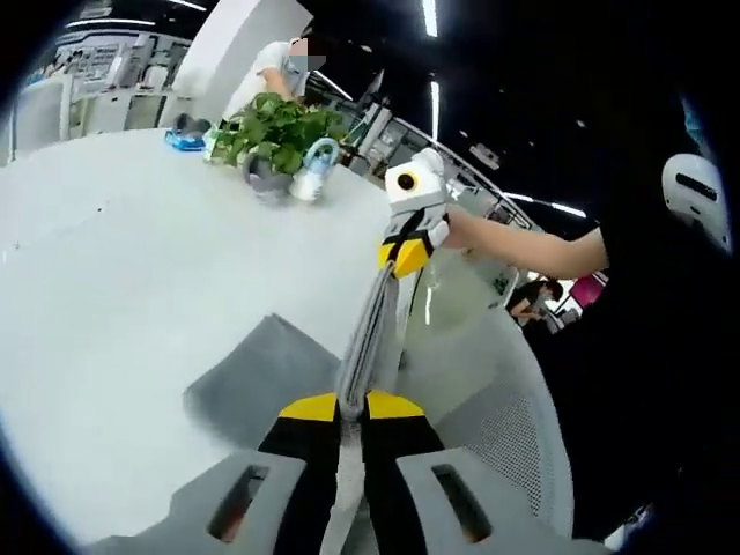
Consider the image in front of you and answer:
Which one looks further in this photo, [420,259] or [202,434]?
[420,259]

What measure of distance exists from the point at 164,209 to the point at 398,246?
0.428 m

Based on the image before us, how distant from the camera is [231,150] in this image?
56.1 cm

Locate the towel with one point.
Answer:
(268, 376)

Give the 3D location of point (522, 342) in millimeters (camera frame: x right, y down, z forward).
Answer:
(233, 88, 289)

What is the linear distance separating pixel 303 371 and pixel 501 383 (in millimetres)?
258

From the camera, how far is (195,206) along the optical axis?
0.402 meters

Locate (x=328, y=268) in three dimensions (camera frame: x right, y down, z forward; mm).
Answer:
(-65, -26, 502)

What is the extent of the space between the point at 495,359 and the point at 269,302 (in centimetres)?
33.9

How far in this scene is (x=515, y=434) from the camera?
19.7 cm

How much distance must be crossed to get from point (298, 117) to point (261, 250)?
16.44 inches

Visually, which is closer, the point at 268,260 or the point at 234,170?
the point at 268,260

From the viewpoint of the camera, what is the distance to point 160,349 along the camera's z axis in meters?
0.187

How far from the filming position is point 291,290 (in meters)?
0.387

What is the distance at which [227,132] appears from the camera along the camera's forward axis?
548 millimetres

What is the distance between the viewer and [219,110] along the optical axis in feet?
7.126

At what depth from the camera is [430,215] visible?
0.288 meters

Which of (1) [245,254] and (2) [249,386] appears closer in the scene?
(2) [249,386]
